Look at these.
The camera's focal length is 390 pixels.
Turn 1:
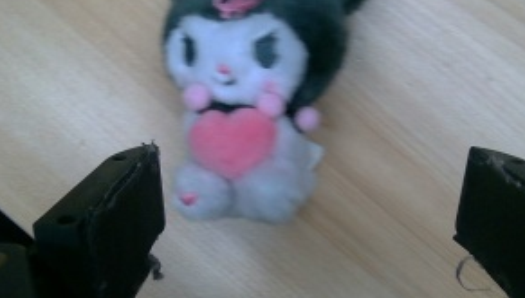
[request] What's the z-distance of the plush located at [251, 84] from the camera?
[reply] The depth is 140 millimetres.
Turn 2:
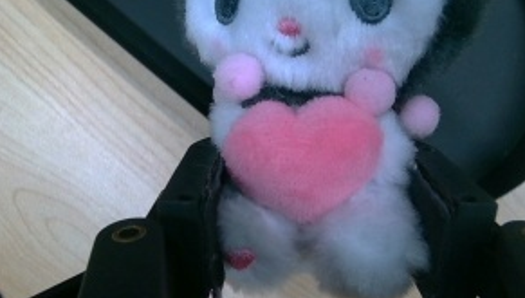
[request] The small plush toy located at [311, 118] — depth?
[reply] The camera is 65 millimetres from the small plush toy located at [311, 118].
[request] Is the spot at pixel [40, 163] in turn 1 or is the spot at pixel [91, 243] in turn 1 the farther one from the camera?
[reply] The spot at pixel [40, 163] in turn 1 lies farther out.
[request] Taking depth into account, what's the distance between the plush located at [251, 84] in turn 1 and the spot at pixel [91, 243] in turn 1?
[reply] roughly 87 millimetres
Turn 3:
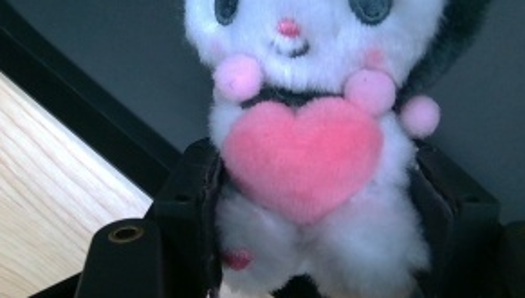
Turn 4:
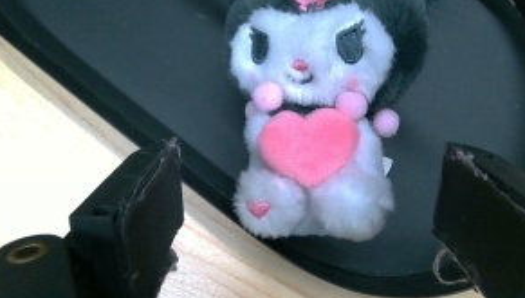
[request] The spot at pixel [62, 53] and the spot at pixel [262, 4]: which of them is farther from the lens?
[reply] The spot at pixel [62, 53], by depth.
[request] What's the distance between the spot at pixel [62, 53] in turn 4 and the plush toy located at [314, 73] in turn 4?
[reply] Approximately 121 millimetres.
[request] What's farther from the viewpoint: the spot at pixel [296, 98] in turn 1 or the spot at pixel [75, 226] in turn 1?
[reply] That would be the spot at pixel [296, 98] in turn 1.
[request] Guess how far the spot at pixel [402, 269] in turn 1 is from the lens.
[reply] About 180 millimetres.
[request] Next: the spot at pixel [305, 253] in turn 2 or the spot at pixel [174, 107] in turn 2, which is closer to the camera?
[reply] It looks like the spot at pixel [305, 253] in turn 2 is nearer.
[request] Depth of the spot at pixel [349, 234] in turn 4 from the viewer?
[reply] Around 118 millimetres.
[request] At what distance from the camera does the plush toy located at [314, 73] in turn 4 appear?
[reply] 126 millimetres.
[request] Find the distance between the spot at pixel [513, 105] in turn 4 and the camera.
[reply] I'd estimate 168 millimetres.
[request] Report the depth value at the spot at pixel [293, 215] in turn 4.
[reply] Approximately 124 millimetres.
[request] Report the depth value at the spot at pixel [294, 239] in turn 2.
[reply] 69 millimetres, roughly.
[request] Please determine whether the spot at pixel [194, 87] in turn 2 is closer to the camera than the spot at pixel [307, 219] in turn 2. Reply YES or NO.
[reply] NO
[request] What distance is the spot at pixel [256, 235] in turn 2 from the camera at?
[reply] It's about 69 millimetres away.
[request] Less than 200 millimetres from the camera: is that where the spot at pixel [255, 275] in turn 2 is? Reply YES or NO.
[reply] YES
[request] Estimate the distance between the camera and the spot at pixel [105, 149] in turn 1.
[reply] I'd estimate 191 millimetres.
